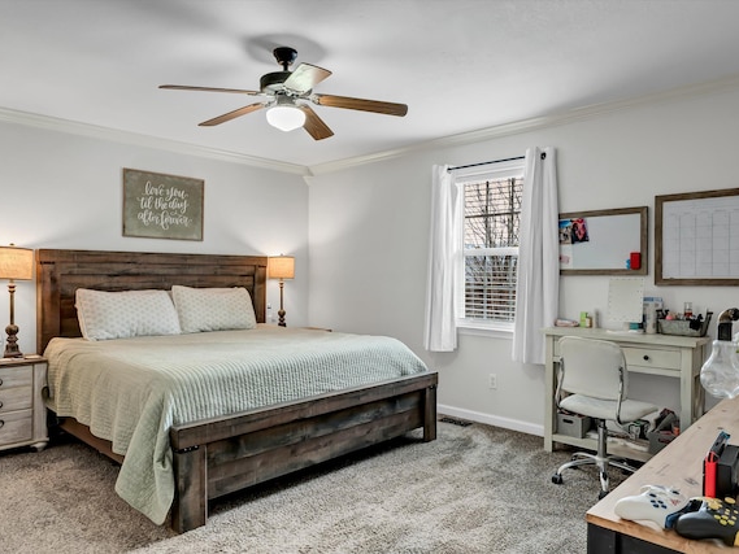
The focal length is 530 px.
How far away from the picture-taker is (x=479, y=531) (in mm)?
2496

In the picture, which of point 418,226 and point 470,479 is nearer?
point 470,479

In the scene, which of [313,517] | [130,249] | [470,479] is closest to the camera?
[313,517]

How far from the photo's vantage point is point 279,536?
2.46 metres

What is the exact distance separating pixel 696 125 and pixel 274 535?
3323 mm

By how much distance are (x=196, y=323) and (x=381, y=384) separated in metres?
1.85

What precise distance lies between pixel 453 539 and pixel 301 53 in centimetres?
250

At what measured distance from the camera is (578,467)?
10.8ft

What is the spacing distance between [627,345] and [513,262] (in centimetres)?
128

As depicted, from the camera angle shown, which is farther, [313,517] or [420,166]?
[420,166]

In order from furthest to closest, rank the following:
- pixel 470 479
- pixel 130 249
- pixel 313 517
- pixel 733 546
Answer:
pixel 130 249, pixel 470 479, pixel 313 517, pixel 733 546

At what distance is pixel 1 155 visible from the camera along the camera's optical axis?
3914mm

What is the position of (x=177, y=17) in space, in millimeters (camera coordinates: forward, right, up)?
(2415, -860, 1164)

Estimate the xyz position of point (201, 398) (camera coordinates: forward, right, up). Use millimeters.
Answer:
(2645, -822, -600)

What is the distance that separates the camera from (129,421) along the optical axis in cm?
268

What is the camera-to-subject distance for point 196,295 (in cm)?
462

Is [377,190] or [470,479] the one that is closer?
[470,479]

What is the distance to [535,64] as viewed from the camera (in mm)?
2903

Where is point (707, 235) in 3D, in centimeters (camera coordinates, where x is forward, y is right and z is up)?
(318, 204, 25)

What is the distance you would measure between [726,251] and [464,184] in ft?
6.68

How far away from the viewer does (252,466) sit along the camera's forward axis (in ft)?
9.20

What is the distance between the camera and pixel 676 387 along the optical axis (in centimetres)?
330

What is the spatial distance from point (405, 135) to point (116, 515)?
334cm
